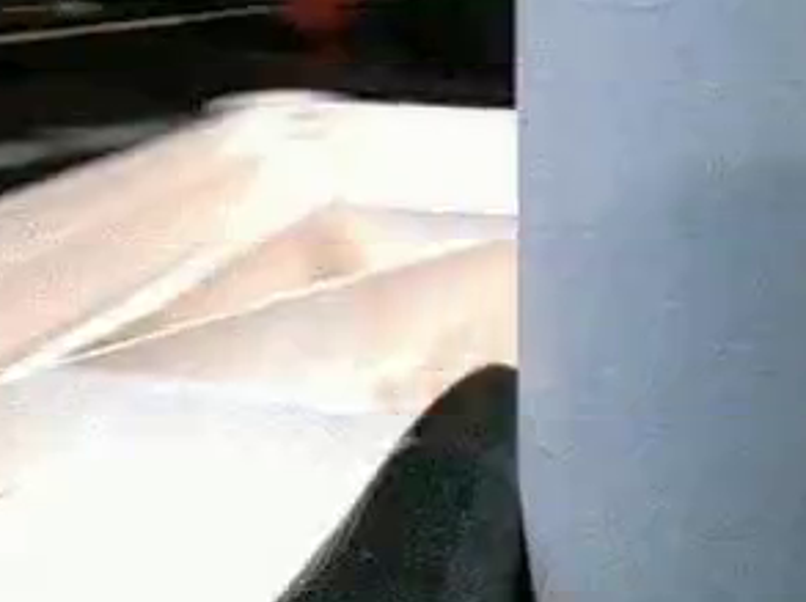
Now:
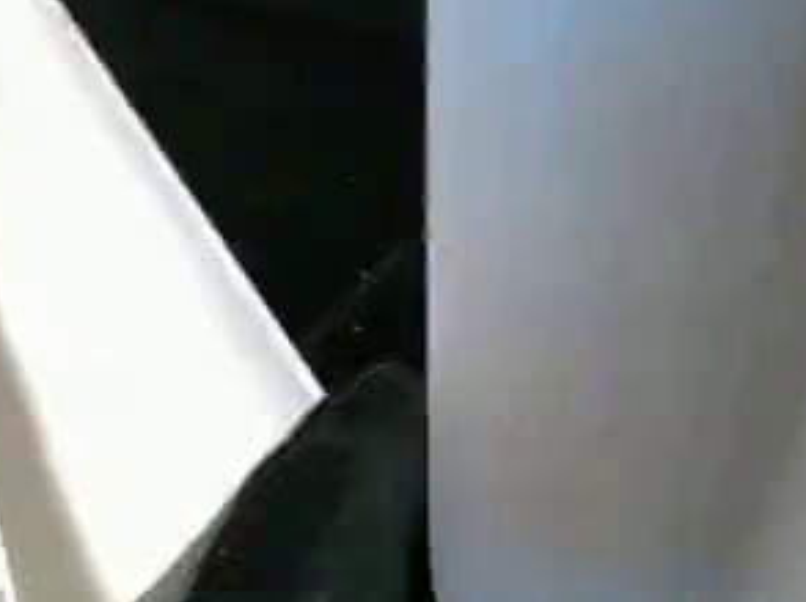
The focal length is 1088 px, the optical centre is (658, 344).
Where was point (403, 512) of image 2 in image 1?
on the gripper
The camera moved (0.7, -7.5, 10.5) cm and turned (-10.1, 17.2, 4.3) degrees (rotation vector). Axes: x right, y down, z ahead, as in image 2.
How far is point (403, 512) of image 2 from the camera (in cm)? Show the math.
Same point in image 1: it moves with the camera, so can't triangulate
Depth ≈ 7.3 cm
